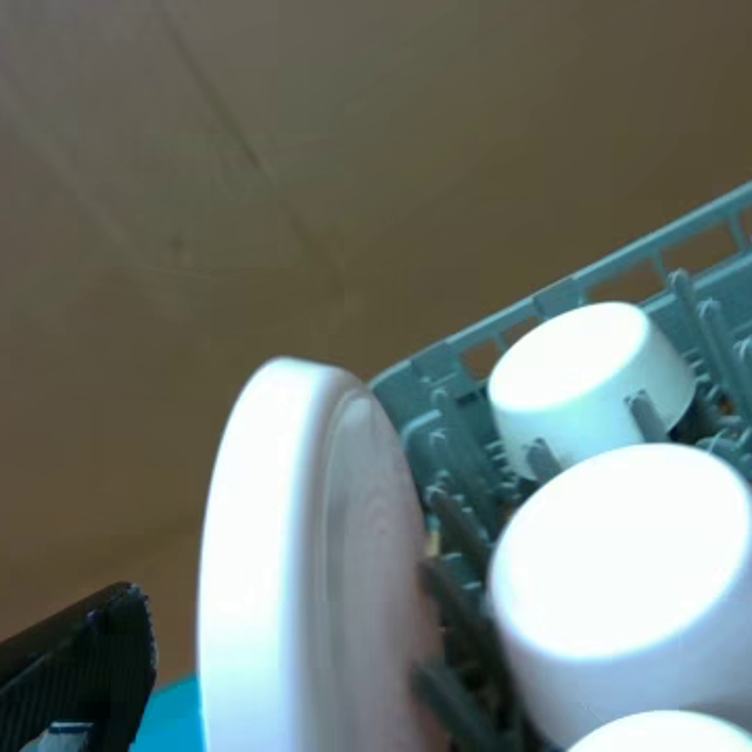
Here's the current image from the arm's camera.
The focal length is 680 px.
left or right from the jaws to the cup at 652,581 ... Right
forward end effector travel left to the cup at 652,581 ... 9.2 cm
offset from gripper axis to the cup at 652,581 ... Right: 5.5 cm / down: 7.4 cm
